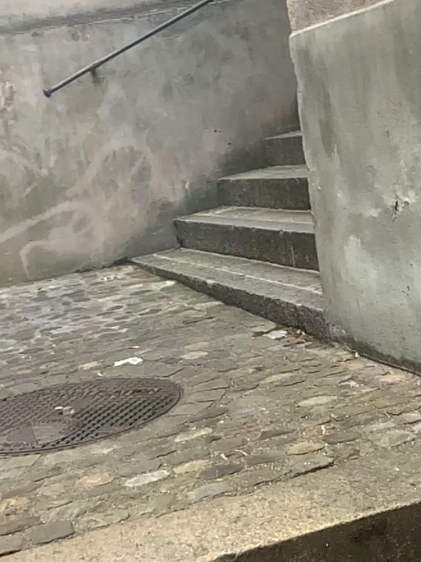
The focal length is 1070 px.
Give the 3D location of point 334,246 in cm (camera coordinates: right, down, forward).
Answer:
(38, -11, 332)

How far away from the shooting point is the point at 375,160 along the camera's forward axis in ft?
9.67

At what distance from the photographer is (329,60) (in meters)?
3.07

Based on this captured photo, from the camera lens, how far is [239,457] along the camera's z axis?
99.2 inches

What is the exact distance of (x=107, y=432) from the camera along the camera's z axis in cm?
287

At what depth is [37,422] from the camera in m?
3.08

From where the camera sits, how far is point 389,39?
277 centimetres

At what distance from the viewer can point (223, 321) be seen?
401 cm

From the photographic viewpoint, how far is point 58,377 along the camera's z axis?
3.59m

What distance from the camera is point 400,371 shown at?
120 inches
